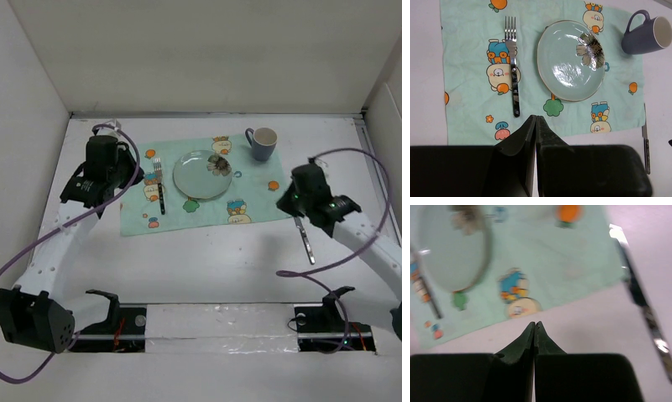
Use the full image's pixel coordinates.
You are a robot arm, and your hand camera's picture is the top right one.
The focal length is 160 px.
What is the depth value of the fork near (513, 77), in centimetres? 34.5 cm.
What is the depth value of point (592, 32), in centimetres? 41.9 cm.
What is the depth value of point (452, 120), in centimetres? 30.5 cm.
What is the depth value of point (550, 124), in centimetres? 38.6 cm.
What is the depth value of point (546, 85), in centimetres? 36.9 cm.
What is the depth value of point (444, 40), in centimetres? 30.2 cm.
